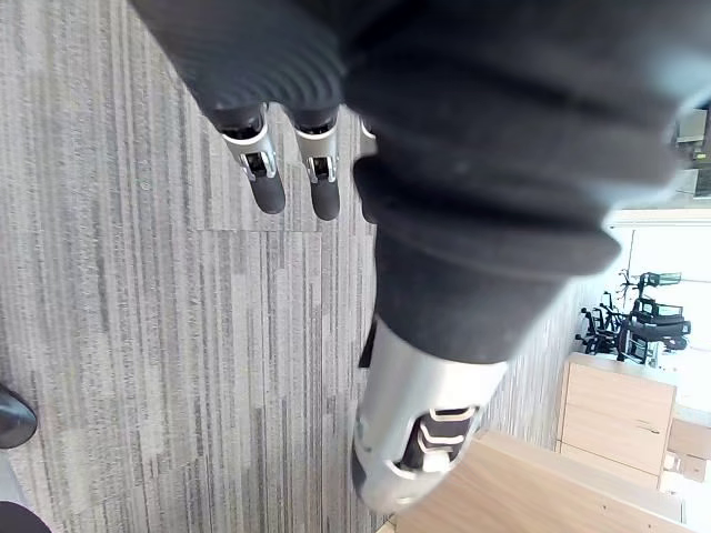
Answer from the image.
> Please tell me the depth of the point at x=116, y=109 as seen from the camera. Give it in centimeters.
Approximately 50.8 centimeters.
> Find the depth of the point at x=279, y=514. Give it in centimeters.
It's 84.0 centimeters away.
> Say whether the point at x=360, y=298 sits closer to the lens than the point at x=231, y=255 does. Reply YES or NO.
NO
> Estimate the distance between the camera and the point at x=162, y=168. Give it in centimeters.
I'd say 56.5 centimeters.
> Which is farther out, the point at x=302, y=71 or the point at x=197, y=328?
The point at x=197, y=328 sits farther back.
> Quick check: how far is the point at x=302, y=71 from the point at x=279, y=514, in centimeters?
Best guess: 101.9 centimeters.
